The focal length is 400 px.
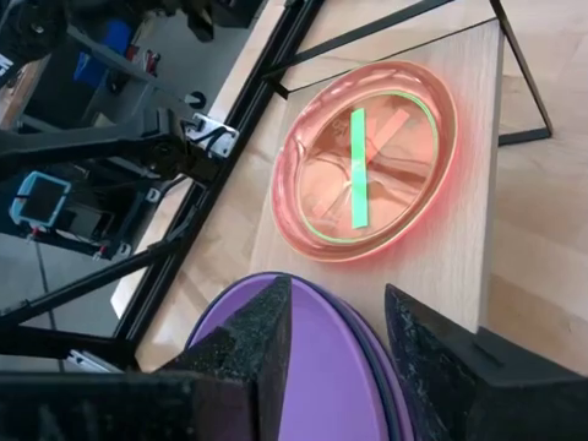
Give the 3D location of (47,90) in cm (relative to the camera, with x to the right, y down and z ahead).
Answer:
(-178.5, -94.3, 284.1)

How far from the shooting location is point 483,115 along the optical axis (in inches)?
9.61

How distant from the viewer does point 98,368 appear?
64.7cm

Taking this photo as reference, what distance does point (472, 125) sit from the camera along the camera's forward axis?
246 millimetres

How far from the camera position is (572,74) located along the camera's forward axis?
1.173 feet

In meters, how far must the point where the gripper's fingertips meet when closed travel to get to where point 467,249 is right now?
0.144

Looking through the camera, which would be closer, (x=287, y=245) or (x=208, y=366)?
(x=208, y=366)

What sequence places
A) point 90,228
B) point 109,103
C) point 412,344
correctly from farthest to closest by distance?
point 109,103, point 90,228, point 412,344

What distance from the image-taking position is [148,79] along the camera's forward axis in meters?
2.796

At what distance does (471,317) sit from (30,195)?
2684mm

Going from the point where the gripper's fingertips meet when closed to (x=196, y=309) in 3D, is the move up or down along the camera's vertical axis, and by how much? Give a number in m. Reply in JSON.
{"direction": "down", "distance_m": 0.124}

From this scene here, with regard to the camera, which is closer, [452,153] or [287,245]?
[452,153]

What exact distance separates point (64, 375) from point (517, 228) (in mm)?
380

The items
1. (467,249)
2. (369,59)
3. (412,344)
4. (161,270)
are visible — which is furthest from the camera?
(161,270)

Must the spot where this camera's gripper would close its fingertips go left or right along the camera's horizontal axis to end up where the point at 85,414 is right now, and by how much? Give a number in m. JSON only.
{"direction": "left", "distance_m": 0.030}

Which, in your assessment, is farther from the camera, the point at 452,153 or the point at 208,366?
the point at 452,153

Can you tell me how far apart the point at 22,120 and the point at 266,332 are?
9.257 feet

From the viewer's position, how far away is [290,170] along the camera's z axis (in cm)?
33.3

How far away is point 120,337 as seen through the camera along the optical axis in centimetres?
72.3

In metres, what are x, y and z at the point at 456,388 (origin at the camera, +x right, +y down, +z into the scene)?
(0.027, 0.028, 0.066)

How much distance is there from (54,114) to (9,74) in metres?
2.833

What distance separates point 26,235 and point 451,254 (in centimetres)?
281.4

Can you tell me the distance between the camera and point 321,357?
0.814ft

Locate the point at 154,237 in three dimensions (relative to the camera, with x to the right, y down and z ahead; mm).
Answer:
(-281, 33, 796)

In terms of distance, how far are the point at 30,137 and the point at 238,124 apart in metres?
0.321

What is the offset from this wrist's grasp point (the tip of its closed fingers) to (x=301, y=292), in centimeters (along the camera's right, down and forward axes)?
(-0.6, 2.3, 12.3)

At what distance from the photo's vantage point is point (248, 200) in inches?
25.08
